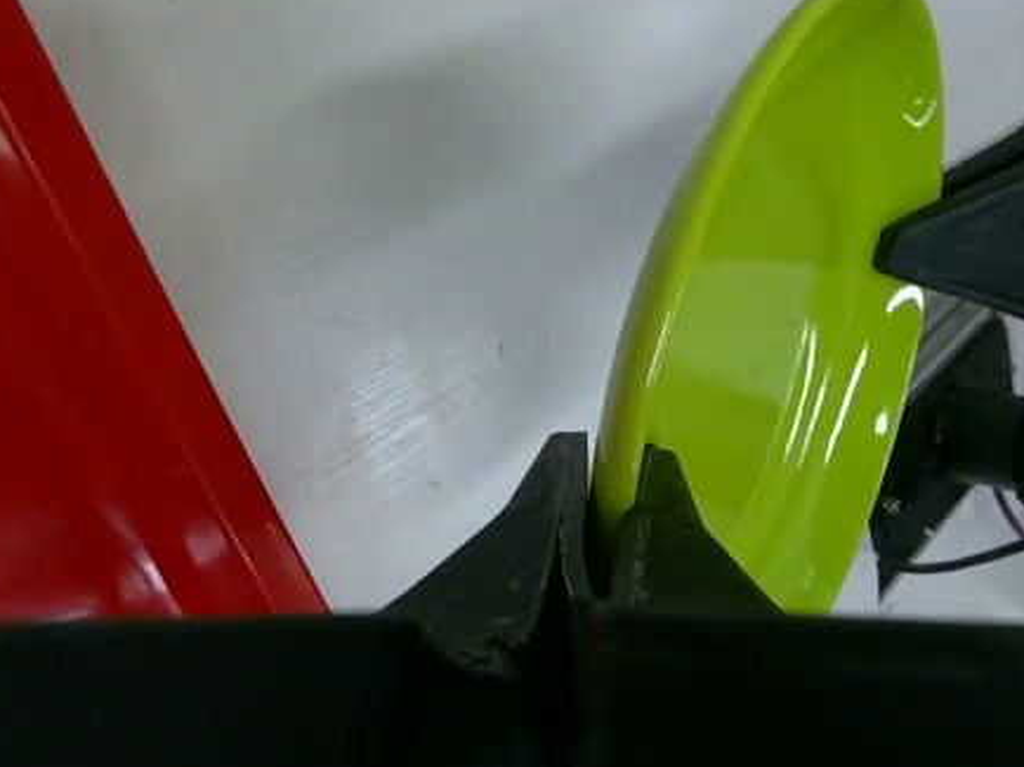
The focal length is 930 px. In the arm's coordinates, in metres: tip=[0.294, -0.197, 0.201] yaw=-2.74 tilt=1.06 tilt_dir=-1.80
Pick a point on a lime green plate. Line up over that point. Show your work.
Lime green plate: at (765, 350)
Going straight down, the gripper lands at: (183, 367)
Gap right in the image ≈ 0.068 m
Gap up in the image ≈ 0.012 m
Image right, in the arm's axes = (cos(yaw), sin(yaw)) = (cos(-2.74), sin(-2.74)) = (-0.920, -0.391)
Image up, in the arm's axes = (-sin(yaw), cos(yaw)) = (0.391, -0.920)
Move = gap right · image right + gap up · image up = 0.068 · (-0.920, -0.391) + 0.012 · (0.391, -0.920) = (-0.058, -0.038) m
Target = tip + move = (0.294, -0.197) + (-0.058, -0.038) = (0.236, -0.235) m
Distance to move = √((-0.058)² + (-0.038)²) = 0.069 m
Lined up already (within 0.02 m)? 0.069 ≥ 0.02, so no
